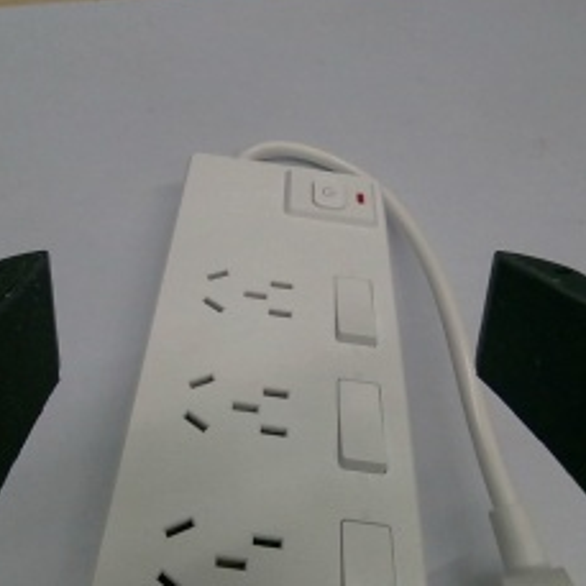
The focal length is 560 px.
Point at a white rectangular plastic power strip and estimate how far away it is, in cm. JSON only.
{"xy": [264, 497], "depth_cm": 15.3}
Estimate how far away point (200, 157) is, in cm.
24.6
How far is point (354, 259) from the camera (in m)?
0.215
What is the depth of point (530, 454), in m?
0.199
